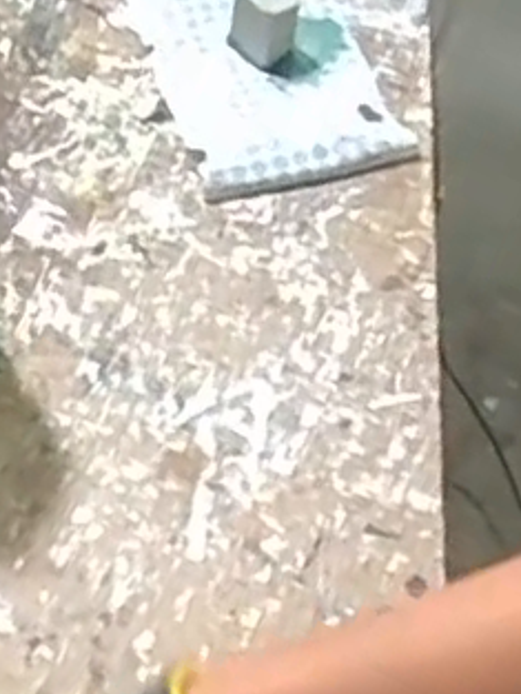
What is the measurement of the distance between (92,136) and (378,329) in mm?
209

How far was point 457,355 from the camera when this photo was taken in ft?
5.433

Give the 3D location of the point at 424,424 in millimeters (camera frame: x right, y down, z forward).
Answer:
(82, 38, 621)

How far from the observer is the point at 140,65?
2.471 ft

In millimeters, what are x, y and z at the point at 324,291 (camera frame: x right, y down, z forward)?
(35, -30, 661)

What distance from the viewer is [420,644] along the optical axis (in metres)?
0.400

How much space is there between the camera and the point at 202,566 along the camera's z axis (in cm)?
57.8

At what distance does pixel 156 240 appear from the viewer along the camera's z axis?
2.220 feet

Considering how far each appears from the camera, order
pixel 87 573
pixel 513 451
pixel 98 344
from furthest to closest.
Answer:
1. pixel 513 451
2. pixel 98 344
3. pixel 87 573

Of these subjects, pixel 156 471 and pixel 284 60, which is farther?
pixel 284 60

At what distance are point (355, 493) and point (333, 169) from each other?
0.199m

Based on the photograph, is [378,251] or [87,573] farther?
[378,251]

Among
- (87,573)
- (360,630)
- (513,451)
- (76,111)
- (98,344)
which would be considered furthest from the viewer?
(513,451)

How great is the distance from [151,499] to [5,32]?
1.105ft

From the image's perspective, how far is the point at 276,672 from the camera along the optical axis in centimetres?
40.5

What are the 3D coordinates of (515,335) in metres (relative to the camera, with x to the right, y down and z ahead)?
(0.352, -0.016, 1.700)

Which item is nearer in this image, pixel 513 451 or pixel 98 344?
pixel 98 344

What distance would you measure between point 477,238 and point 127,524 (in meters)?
1.614

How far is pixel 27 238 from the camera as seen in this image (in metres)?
0.679

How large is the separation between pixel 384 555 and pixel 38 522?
6.37 inches

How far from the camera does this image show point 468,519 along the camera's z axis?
158.7 centimetres

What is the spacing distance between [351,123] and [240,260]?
11.3 cm

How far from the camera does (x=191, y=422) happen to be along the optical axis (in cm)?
61.6
